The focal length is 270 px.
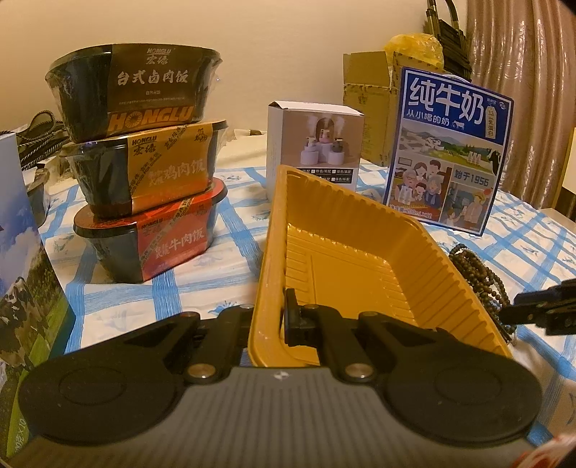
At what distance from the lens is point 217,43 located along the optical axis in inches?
35.48

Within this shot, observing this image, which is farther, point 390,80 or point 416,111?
point 390,80

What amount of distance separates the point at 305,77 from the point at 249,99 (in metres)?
0.289

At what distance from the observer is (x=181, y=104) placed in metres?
0.247

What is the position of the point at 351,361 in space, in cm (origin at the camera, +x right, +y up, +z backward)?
(1.9, -3.5, -6.3)

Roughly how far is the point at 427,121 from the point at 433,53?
107.8cm

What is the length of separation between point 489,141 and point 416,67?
1.704ft

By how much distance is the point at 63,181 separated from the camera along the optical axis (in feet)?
1.918

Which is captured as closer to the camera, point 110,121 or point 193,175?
point 110,121

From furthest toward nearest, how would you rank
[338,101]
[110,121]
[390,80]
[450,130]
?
1. [338,101]
2. [390,80]
3. [450,130]
4. [110,121]

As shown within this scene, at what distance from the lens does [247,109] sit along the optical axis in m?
1.097

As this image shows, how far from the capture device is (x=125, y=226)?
0.236 meters

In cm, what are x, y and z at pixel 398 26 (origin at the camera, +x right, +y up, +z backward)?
(67.8, 115.8, -110.2)

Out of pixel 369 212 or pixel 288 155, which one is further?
pixel 288 155

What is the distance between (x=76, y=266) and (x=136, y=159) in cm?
19.5

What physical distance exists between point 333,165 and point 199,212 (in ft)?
0.712

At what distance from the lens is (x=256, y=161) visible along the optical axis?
0.768m

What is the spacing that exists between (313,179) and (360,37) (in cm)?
126.6

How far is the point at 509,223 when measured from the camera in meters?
0.492

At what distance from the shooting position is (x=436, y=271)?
0.243m

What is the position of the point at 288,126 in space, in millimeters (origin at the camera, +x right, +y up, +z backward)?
(11, 145, -366)

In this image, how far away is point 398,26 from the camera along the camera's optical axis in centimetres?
110.2

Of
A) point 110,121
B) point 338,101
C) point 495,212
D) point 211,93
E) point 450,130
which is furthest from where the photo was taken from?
point 338,101
